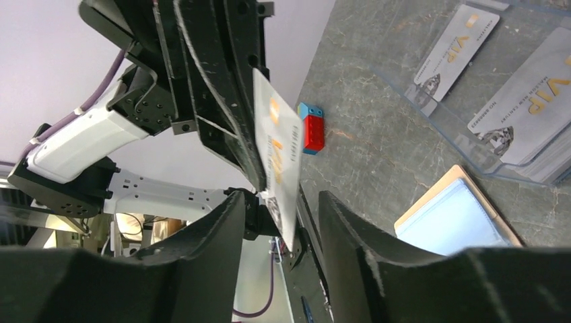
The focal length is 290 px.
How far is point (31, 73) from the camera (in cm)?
62.5
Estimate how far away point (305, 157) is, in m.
0.608
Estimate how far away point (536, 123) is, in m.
0.217
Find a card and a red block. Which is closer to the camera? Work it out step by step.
Card: at (471, 26), depth ~ 28.4 cm
Red block: at (314, 144), depth ~ 53.7 cm
Comparison: 28.4 < 53.7
Closer to the camera: card
